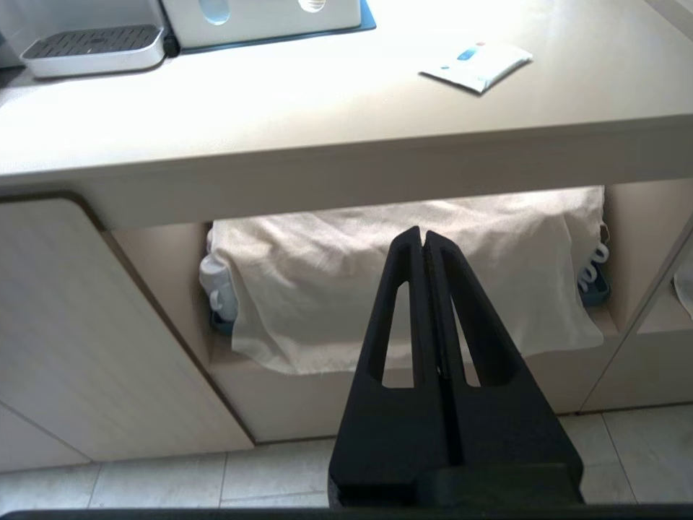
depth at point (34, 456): 118 centimetres
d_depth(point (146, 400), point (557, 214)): 18 centimetres
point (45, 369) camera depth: 87 centimetres
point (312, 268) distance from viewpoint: 87 centimetres
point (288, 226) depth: 88 centimetres
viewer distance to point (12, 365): 86 centimetres
